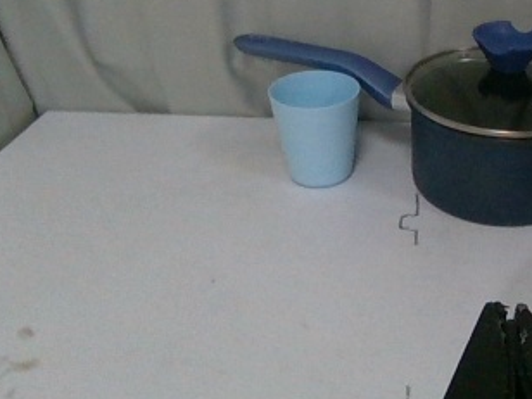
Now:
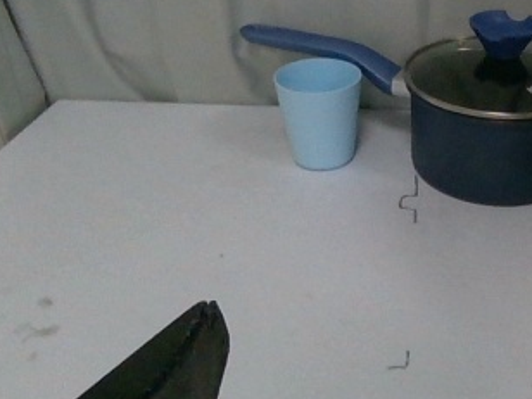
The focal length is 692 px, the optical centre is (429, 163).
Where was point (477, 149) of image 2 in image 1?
[481, 168]
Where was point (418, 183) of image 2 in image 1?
[420, 202]
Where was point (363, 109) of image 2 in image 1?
[362, 122]
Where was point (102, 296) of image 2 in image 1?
[86, 325]
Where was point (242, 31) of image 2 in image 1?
[236, 42]
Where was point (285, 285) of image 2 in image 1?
[279, 314]
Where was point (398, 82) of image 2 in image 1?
[398, 95]
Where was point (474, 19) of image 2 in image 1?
[477, 31]
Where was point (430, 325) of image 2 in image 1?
[433, 358]
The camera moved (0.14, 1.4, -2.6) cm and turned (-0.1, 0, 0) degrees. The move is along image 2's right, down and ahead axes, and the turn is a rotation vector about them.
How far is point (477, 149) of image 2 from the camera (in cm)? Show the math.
In image 1: (481, 168)
Lens distortion: small
With the camera's turn undone = (481, 168) rotated by (0.1, 0, 0) degrees = (481, 167)
Shift in y = 167 − 149 = 18 px
Pixels from centre = 167 − 163 = 4 px
Depth = (focal length × move down − pixels from centre × move ahead) / shift = (692 × 1.4 − 4 × (-2.6)) / 18 = (968.8 − (-10.4)) / 18 = 979.2 / 18 = 54.4 cm
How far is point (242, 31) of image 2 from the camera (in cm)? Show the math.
In image 1: (236, 42)
Lens distortion: small
With the camera's turn undone = (236, 42) rotated by (0.1, 0, 0) degrees = (236, 41)
Shift in y = 41 − 31 = 10 px
Pixels from centre = 41 − 163 = -122 px
Depth = (focal length × move down − pixels from centre × move ahead) / shift = (692 × 1.4 − (-122) × (-2.6)) / 10 = (968.8 − 317.2) / 10 = 651.6 / 10 = 65.2 cm
